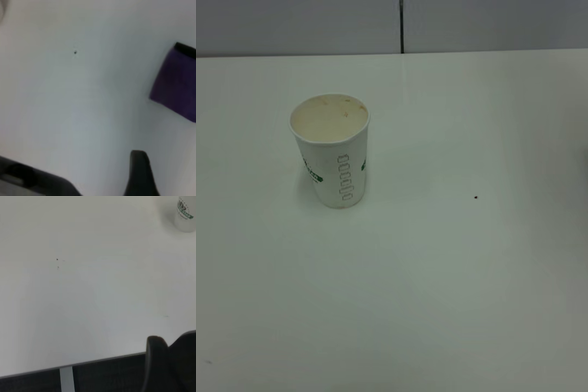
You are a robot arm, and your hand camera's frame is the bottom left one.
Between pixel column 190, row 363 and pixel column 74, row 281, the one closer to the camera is pixel column 74, row 281.
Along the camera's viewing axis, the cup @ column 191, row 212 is 21.0 inches out.
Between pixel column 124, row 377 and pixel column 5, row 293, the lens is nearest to pixel column 5, row 293.
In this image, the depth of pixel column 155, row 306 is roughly 20.3 inches.
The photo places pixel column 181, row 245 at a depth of 22.9 inches.
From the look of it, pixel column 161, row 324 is 19.6 inches from the camera.
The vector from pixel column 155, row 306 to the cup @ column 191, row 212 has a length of 8.5 inches.
